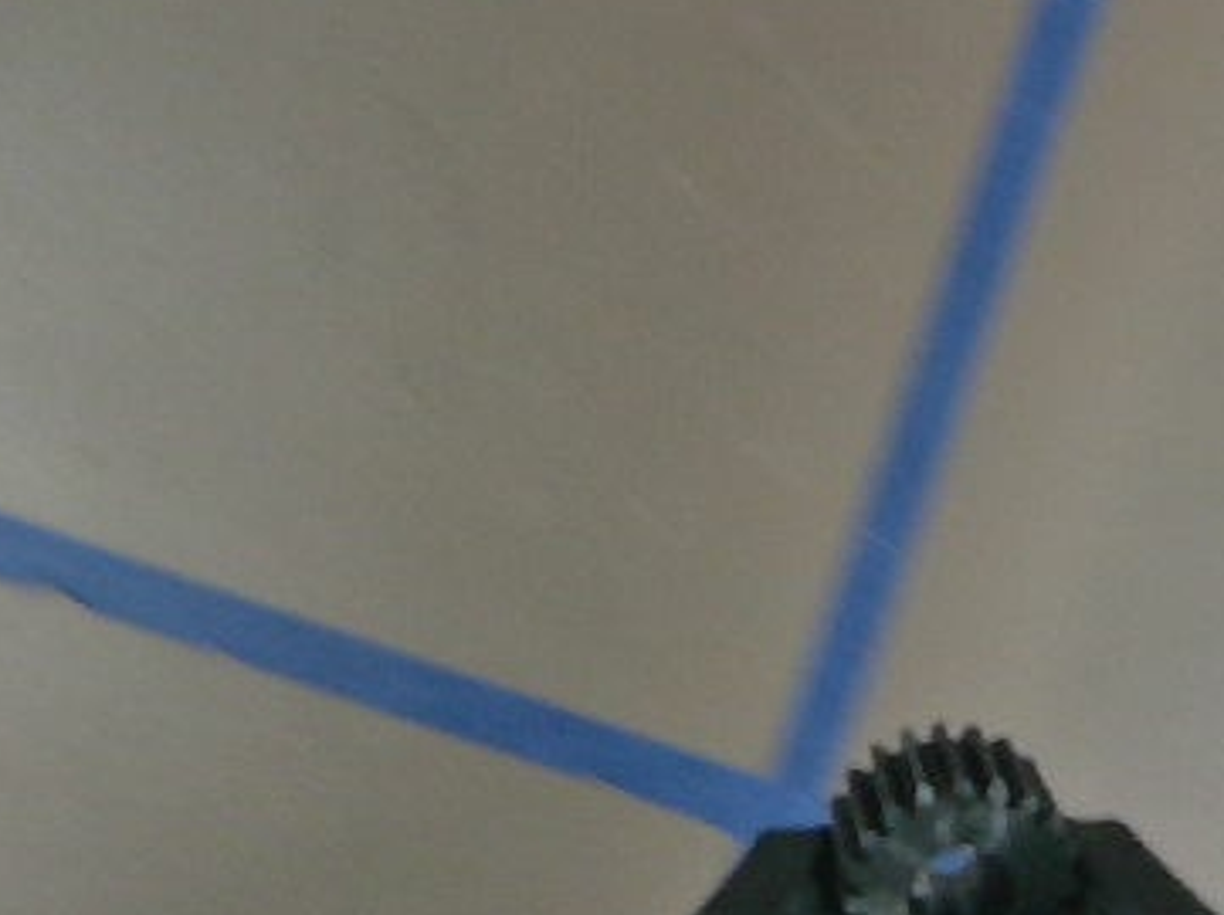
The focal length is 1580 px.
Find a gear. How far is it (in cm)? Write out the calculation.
Position in the image: (954, 838)
Edges: (842, 889), (1065, 828)
Apparent size = √((1065 - 842)² + (889 - 828)²) = 231 px
Real size ≈ 1.9 cm
Depth = focal length · real size / apparent size = 1580 · 1.9 / 231 = 13.0 cm
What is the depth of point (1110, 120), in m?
0.241
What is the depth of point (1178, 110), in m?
0.242
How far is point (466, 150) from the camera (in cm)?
23.7
